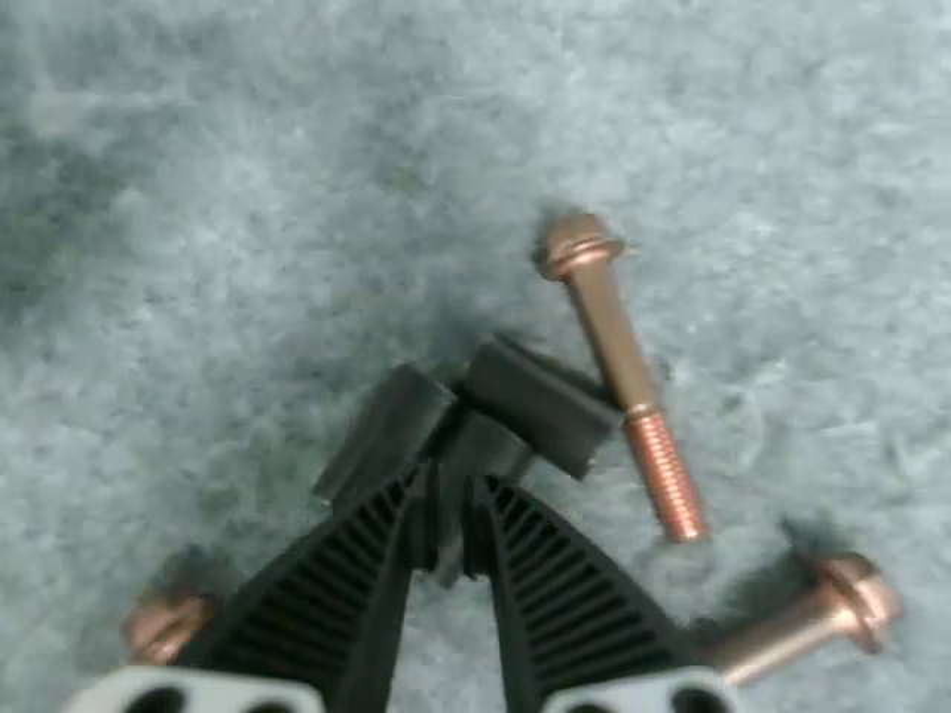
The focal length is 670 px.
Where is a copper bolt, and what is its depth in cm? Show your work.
Location: (580, 248)
Edges: (571, 217), (668, 536)
Size in the image = sqrt((668 - 571)^2 + (536 - 217)^2) = 333 px
True size: about 7.3 cm
Distance = focal length * true size / size in the image = 670 * 7.3 / 333 = 14.7 cm
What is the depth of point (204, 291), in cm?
16.4
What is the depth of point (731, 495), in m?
0.15
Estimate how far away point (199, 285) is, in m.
0.17
